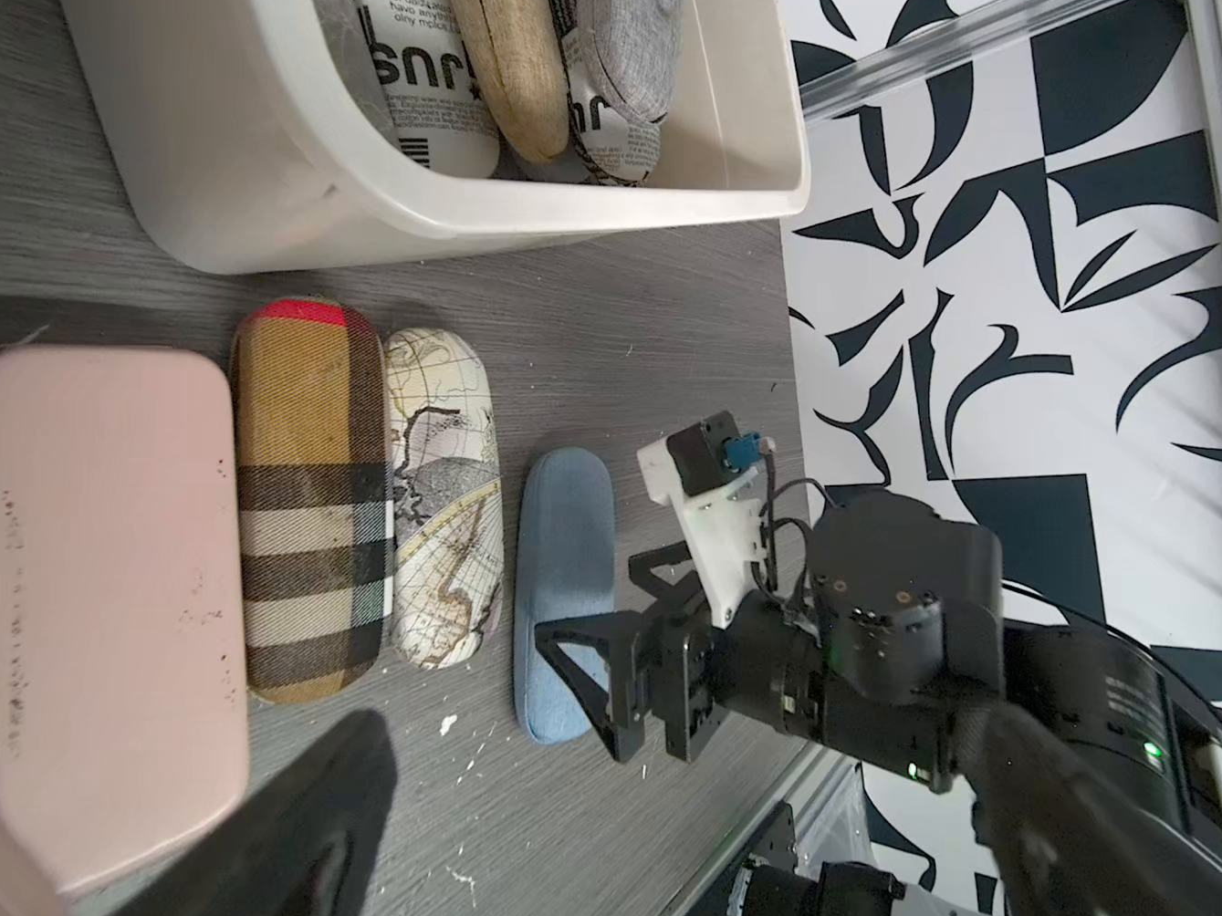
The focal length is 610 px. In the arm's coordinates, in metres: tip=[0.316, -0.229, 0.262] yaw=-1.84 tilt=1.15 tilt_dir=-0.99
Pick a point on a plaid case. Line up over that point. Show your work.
Plaid case: pixel (310, 434)
Spot straight below the gripper: (165, 662)
Offset right in the image ≈ 0.030 m
Offset up in the image ≈ 0.080 m
Image right, in the arm's axes = (cos(yaw), sin(yaw)) = (cos(-1.84), sin(-1.84)) = (-0.266, -0.964)
Image up, in the arm's axes = (-sin(yaw), cos(yaw)) = (0.964, -0.266)
Move = offset right * image right + offset up * image up = 0.030 * (-0.266, -0.964) + 0.080 * (0.964, -0.266) = (0.069, -0.050) m
Target = tip + move = (0.316, -0.229) + (0.069, -0.050) = (0.385, -0.279) m
Distance to move = sqrt(0.069^2 + (-0.050)^2) = 0.085 m
Already lined up (within 0.02 m)? 0.085 >= 0.02, so no
